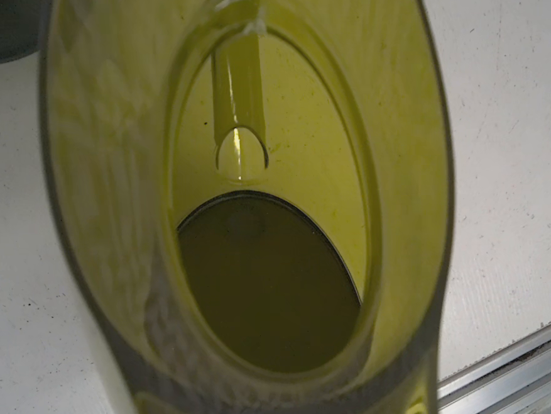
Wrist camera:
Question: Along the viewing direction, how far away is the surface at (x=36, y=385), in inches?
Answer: 10.8 inches

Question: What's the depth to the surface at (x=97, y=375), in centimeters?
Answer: 28.2 centimeters

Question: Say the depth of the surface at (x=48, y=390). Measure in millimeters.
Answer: 275 millimeters

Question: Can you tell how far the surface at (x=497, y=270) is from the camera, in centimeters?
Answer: 35.5 centimeters

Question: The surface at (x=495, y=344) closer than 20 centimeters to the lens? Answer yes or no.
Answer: no

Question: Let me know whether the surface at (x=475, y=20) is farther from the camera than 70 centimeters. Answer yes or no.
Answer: no

